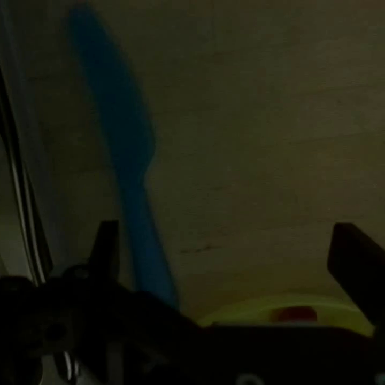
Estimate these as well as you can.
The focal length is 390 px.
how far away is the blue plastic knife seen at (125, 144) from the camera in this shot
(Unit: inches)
From where the picture was taken, the blue plastic knife seen at (125, 144) is about 7.5 in away.

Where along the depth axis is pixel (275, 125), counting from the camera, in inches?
In this image, the depth of pixel (275, 125) is roughly 7.7 in.

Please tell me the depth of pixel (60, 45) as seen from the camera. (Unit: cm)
Along the camera's viewing axis, pixel (60, 45) is 16.8 cm out.

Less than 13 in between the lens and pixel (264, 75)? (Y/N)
Y

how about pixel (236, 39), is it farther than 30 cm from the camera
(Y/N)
N

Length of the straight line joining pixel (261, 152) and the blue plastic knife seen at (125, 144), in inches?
A string stretched from pixel (261, 152) to the blue plastic knife seen at (125, 144) would measure 2.7 in.

